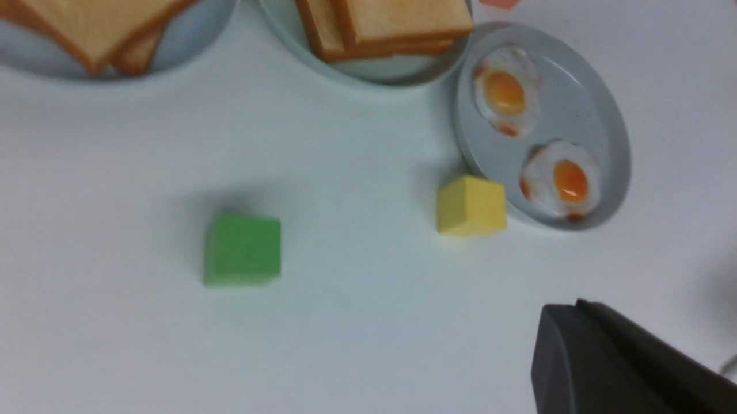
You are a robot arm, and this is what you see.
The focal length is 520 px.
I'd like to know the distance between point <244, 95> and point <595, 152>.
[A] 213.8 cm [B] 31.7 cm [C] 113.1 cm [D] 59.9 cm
B
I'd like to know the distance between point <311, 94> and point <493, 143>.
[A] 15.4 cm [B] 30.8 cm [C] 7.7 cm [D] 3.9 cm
A
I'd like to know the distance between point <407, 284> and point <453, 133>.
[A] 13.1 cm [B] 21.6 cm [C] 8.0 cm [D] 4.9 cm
A
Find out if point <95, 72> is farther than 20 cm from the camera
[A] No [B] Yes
B
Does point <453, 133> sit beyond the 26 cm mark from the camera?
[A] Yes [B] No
A
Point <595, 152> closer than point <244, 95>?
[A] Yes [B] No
B
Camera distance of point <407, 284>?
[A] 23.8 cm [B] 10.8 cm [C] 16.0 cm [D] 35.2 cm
D
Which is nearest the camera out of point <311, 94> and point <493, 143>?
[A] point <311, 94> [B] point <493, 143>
A
